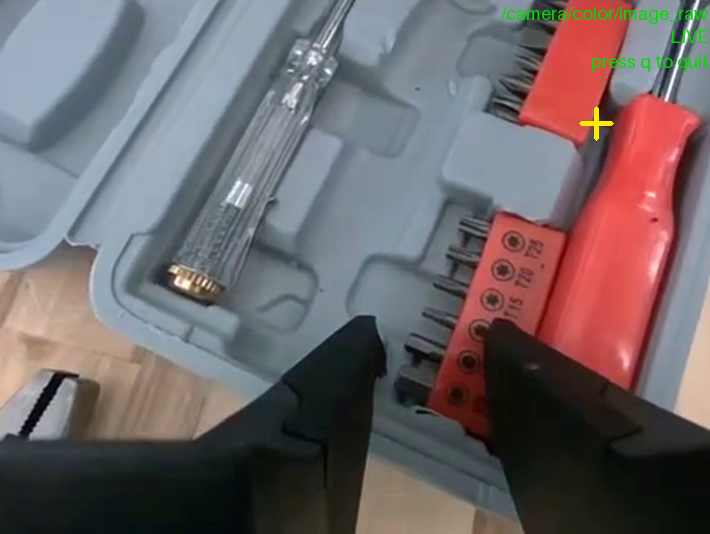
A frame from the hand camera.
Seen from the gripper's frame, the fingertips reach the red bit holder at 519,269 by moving 0.018 m right, 0.014 m up and 0.007 m forward.
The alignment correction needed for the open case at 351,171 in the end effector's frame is 0.019 m left and 0.031 m up.
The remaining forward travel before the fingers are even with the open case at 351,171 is 0.032 m.
